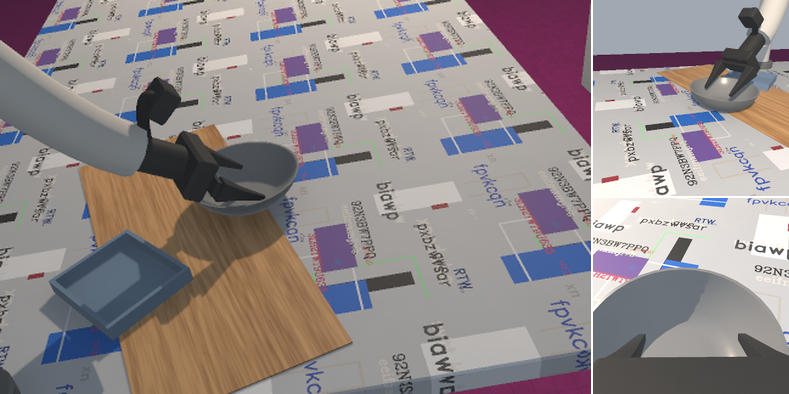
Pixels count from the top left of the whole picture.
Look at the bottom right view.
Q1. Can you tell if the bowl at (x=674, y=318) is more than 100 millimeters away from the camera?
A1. Yep.

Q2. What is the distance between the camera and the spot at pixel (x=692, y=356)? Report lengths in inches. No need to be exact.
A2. 7

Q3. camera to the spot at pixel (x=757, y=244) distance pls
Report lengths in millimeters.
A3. 268

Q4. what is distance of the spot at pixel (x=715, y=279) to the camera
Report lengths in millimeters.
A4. 178

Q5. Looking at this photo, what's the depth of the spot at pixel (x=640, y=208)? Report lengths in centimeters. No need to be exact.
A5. 34

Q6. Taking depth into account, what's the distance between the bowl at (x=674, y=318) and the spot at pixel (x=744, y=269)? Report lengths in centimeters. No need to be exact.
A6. 11

